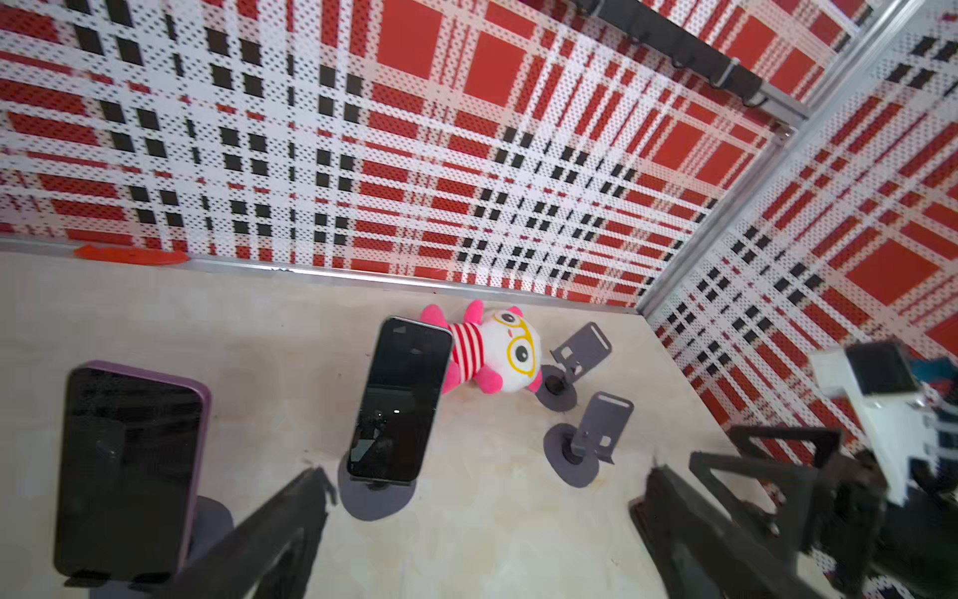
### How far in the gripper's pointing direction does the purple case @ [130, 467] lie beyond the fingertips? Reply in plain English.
The purple case @ [130, 467]: 8.4 centimeters.

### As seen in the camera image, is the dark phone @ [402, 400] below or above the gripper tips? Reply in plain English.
The dark phone @ [402, 400] appears above the gripper tips in the camera image.

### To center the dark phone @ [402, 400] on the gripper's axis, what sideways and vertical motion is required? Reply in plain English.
It's 7.6 centimeters left and 13.7 centimeters down.

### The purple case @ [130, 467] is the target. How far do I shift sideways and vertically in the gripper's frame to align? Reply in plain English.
You'd move 21.9 centimeters left and 9.4 centimeters down.

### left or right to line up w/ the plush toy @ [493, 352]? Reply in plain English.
Confirmed: right.

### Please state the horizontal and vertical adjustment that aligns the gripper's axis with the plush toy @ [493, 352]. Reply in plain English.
Go 1.5 centimeters right and 19.1 centimeters down.

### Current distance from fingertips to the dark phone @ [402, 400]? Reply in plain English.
It's 24.2 centimeters.

